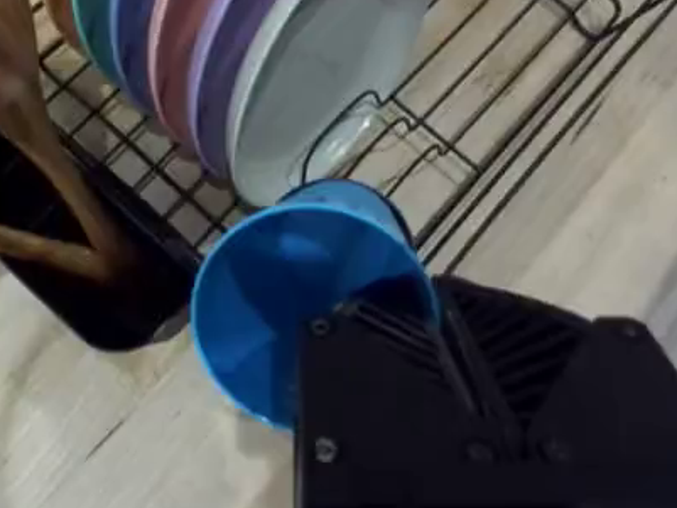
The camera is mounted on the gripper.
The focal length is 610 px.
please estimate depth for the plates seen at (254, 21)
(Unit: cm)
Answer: around 26.8 cm
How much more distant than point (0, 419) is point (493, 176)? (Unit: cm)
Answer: around 10.2 cm
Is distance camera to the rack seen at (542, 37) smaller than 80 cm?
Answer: yep
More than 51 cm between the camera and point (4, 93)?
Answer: nope
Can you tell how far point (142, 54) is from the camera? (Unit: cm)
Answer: around 29.5 cm
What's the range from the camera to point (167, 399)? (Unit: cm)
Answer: around 37.5 cm
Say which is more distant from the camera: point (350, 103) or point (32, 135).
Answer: point (350, 103)
